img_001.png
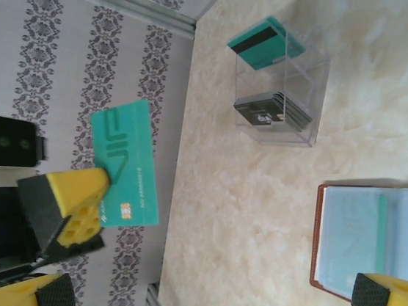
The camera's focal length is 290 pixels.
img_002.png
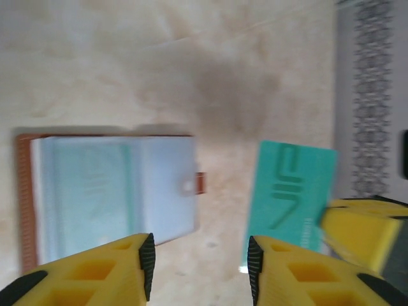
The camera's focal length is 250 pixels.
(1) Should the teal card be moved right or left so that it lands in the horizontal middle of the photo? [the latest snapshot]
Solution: left
